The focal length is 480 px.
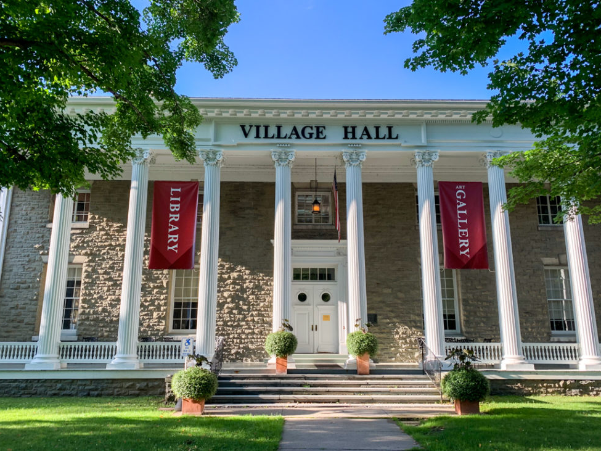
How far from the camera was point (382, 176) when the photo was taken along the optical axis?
18.7 metres

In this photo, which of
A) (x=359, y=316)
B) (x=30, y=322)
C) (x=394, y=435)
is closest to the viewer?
(x=394, y=435)

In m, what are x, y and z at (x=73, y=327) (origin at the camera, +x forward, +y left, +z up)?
(17.73, 8.39, -3.75)

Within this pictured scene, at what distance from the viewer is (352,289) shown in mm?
14859

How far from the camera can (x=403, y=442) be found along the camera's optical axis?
7.77 metres

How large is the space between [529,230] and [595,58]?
12364 millimetres

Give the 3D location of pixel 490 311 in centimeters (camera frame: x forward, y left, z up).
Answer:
(1802, -709, -320)

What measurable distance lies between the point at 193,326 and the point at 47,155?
11.0 m

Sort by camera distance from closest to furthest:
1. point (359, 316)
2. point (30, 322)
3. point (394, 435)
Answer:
point (394, 435)
point (359, 316)
point (30, 322)

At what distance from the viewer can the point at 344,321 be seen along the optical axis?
17773mm

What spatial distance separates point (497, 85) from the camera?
28.2 ft

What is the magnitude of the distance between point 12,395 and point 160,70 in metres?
10.3

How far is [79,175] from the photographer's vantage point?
867 cm

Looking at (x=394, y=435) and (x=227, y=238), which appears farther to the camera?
(x=227, y=238)

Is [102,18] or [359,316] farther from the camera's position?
[359,316]

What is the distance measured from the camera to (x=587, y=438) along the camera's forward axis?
25.6ft

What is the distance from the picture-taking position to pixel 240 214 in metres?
18.6

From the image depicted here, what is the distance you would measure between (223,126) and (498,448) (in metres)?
12.4

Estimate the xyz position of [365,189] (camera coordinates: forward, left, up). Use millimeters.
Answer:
(18824, -2550, 1395)

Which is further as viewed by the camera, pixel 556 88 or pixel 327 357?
pixel 327 357

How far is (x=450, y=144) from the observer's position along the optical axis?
16054mm

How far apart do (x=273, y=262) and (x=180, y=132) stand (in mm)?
6923

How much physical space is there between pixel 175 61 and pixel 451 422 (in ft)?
29.3
